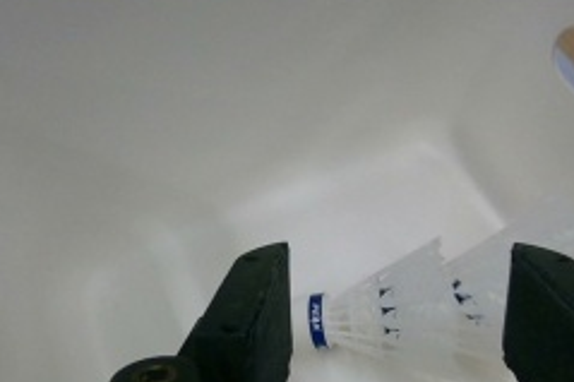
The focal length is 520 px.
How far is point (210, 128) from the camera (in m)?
0.237
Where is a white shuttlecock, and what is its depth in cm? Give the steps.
Position in the image: (387, 318)
Edge pixels: (312, 340), (454, 303)
Span in the image = √((454 − 312)² + (340 − 303)²) = 147 px
Actual span ≈ 6.8 cm
Depth = focal length × actual span ÷ span in the image = 520 × 6.8 ÷ 147 = 24.1 cm
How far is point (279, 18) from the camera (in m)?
0.208
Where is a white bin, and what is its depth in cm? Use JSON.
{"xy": [123, 121], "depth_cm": 21.1}
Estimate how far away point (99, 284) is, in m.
0.253
